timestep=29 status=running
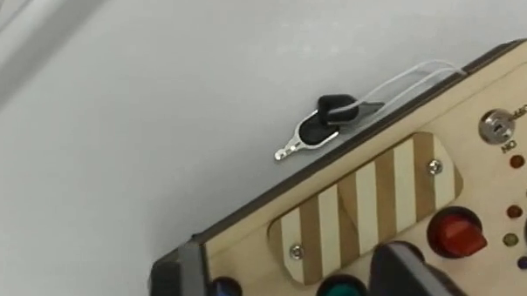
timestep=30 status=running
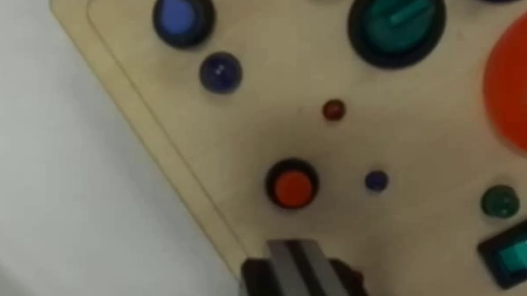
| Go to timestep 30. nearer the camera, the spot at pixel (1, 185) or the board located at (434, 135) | the board located at (434, 135) |
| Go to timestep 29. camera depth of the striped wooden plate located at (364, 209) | 0.278 m |
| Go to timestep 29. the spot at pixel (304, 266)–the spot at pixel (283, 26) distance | 0.112 m |
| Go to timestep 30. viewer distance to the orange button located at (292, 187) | 0.168 m |
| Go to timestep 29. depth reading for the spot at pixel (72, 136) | 0.304 m |
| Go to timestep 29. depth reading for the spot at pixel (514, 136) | 0.287 m |
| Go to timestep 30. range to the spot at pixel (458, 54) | 0.165 m |
